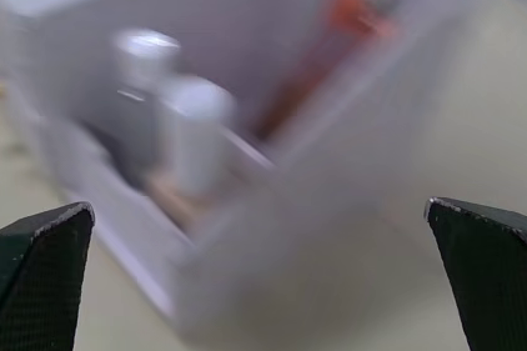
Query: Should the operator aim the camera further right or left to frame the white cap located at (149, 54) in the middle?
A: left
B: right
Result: A
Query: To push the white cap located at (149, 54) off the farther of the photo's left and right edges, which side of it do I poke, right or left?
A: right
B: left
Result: B
